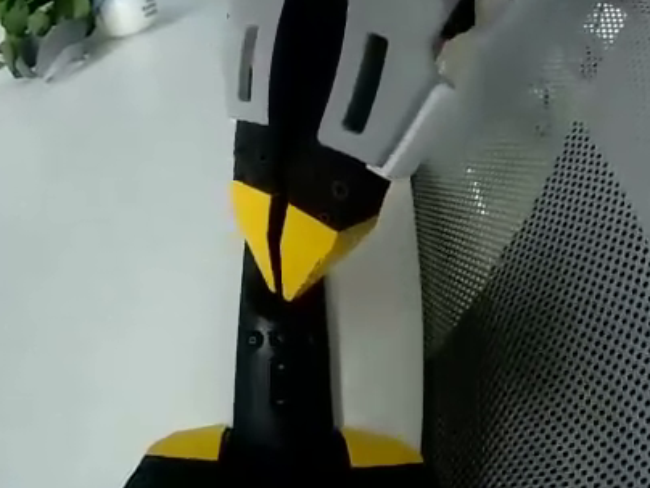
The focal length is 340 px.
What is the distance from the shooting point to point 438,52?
0.216 feet

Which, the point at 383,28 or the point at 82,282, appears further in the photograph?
the point at 82,282

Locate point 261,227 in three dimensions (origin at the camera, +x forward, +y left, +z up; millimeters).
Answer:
(122, 23, 6)

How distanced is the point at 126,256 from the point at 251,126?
0.369 feet

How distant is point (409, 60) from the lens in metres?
0.068

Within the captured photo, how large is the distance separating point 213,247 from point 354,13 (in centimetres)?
13.7

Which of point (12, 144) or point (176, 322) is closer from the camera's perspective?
point (176, 322)

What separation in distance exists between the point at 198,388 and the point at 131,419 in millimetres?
35

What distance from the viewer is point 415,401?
5.13 inches

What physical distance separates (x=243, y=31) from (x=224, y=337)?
12.4 centimetres

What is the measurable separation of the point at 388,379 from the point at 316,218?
0.258 feet

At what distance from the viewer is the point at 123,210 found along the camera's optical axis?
187 mm

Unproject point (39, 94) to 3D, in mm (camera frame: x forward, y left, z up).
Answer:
(325, 404, 229)

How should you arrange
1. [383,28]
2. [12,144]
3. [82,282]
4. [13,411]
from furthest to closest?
[12,144] > [82,282] > [13,411] > [383,28]

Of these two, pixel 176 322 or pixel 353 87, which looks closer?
pixel 353 87

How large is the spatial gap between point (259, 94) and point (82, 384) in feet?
0.481

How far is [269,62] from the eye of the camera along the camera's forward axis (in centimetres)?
9.3

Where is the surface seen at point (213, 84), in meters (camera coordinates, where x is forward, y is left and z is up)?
(0.301, 0.108, 0.162)

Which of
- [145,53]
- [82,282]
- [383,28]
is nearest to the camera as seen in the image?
[383,28]

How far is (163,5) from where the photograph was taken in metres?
0.651

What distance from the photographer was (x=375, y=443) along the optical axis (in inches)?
3.48

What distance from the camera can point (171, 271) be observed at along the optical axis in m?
0.162

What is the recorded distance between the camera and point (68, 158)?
0.222m
